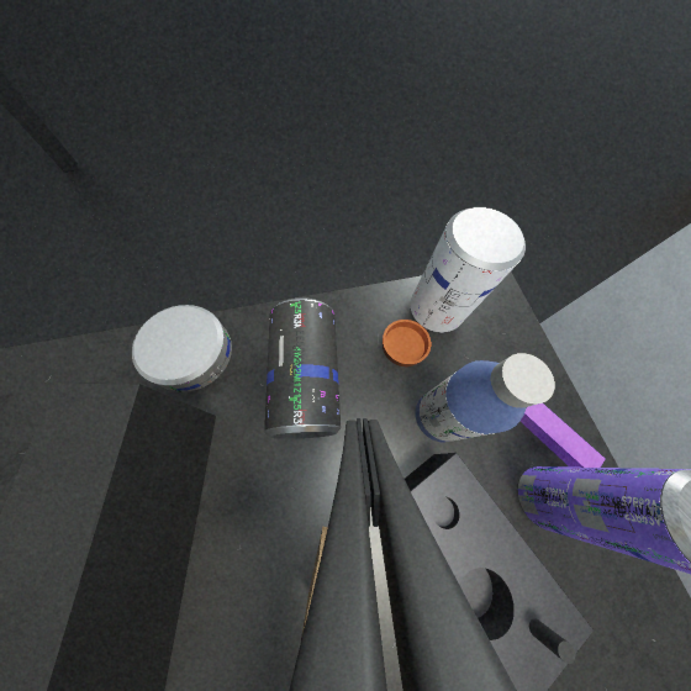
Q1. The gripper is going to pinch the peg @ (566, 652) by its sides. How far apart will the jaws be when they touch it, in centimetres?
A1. around 1.0 centimeters

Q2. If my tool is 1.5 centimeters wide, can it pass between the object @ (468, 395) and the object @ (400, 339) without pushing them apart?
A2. yes

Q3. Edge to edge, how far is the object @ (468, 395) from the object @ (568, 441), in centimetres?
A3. around 4.7 centimeters

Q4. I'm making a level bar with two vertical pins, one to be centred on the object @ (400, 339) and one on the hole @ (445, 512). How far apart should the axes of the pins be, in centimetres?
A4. around 15.7 centimeters

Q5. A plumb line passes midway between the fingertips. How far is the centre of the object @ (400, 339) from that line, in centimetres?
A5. around 12.9 centimeters

